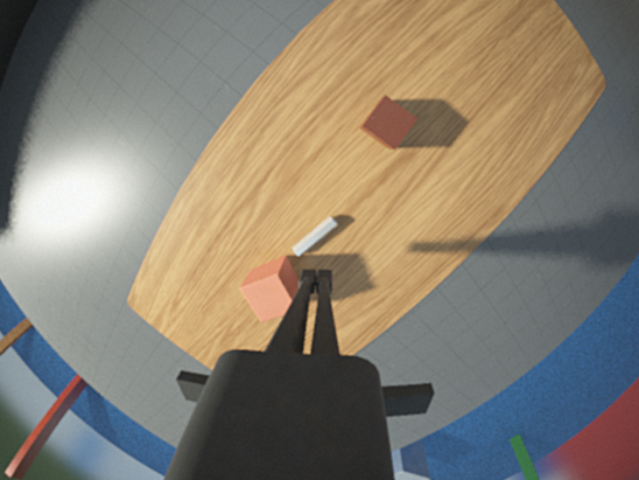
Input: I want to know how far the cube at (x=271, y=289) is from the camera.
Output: ~19.1 cm
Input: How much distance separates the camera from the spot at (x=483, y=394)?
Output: ~27.3 cm
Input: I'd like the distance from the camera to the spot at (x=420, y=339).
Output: ~24.2 cm
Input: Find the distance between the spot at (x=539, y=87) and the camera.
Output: ~15.2 cm
